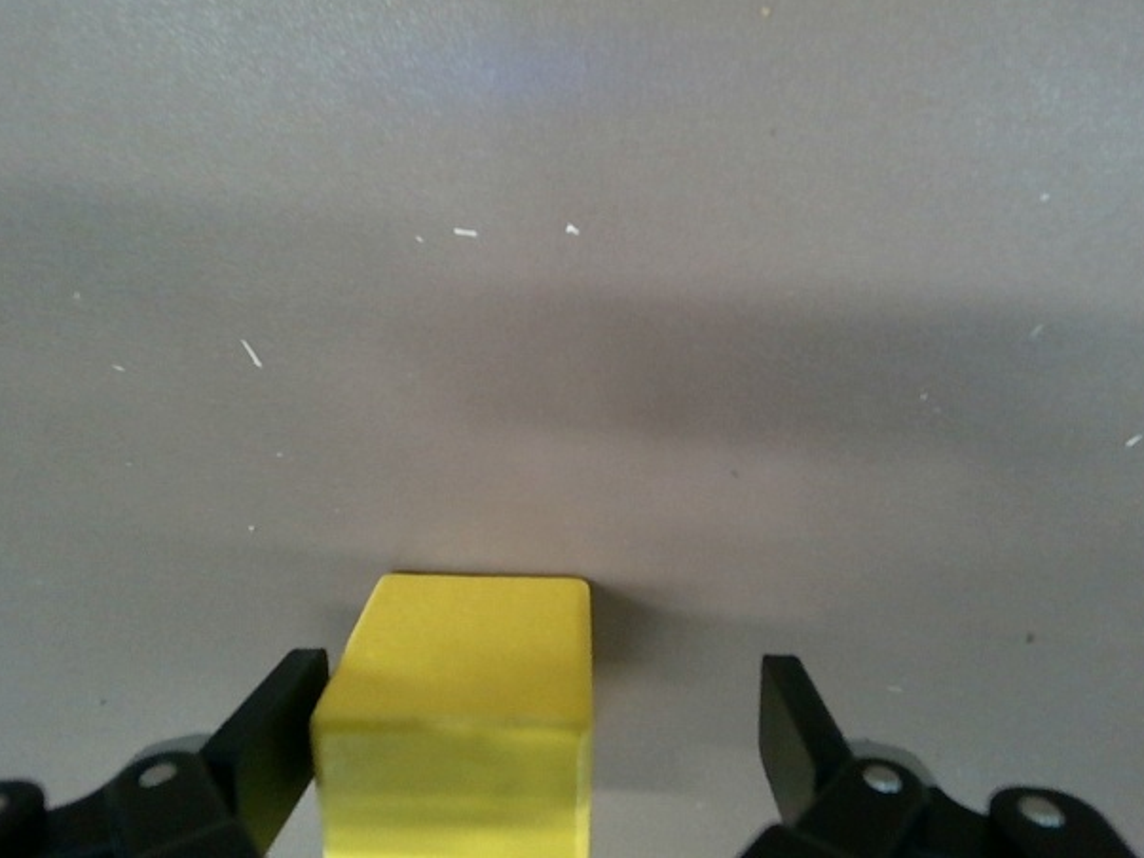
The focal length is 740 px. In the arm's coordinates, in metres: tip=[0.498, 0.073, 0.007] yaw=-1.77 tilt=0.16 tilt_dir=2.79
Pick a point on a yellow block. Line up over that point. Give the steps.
Yellow block: at (475, 707)
Where the gripper would land: (552, 672)
Error right in the image ≈ -0.011 m
Error up in the image ≈ 0.016 m, after correcting for the viewing angle (in raw pixels, the point is below the landing spot)
Image right, in the arm's axes = (cos(yaw), sin(yaw)) = (cos(-1.77), sin(-1.77)) = (-0.198, -0.980)
Image up, in the arm's axes = (-sin(yaw), cos(yaw)) = (0.980, -0.198)
Move = error right * image right + error up * image up = -0.011 * (-0.198, -0.980) + 0.016 * (0.980, -0.198) = (0.018, 0.008) m
Goal = tip + move = (0.498, 0.073) + (0.018, 0.008) = (0.516, 0.081) m
Distance to move = sqrt(0.018^2 + 0.008^2) = 0.01970 m
Lined up before the move (within 0.02 m)? 0.01970 < 0.02, so yes
